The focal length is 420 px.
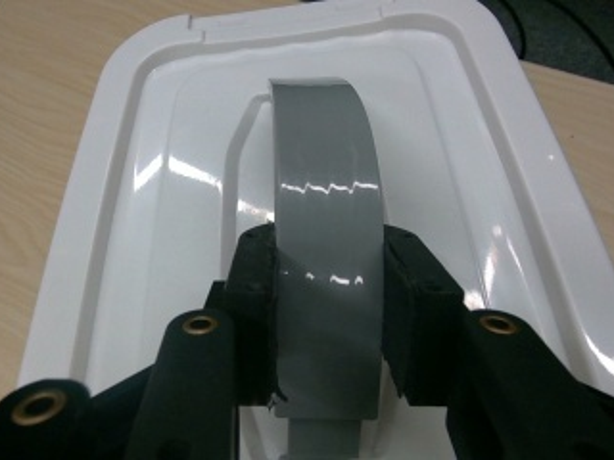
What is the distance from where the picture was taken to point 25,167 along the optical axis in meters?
0.379

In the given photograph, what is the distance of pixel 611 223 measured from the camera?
0.305 m

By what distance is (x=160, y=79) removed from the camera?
0.171 m

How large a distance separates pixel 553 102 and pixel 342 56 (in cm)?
26.4

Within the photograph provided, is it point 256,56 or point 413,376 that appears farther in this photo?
point 256,56

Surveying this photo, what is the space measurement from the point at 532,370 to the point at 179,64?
169mm

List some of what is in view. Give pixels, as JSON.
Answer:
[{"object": "lid", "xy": [142, 190]}, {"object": "grey arched handle", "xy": [327, 202]}]

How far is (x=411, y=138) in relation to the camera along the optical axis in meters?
0.153

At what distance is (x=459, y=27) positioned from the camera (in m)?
0.169

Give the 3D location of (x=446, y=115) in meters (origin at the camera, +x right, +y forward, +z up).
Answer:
(0.051, 0.156, 0.042)

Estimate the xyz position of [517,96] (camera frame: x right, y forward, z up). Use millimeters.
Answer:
(73, 148, 47)

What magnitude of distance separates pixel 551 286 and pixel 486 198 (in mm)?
36

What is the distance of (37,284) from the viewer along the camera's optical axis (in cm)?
32.8

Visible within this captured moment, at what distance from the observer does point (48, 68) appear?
1.416 feet

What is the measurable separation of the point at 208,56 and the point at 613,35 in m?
1.380

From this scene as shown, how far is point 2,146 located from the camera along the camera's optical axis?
393 mm

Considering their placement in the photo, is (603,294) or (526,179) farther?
(526,179)

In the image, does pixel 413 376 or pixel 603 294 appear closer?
pixel 413 376
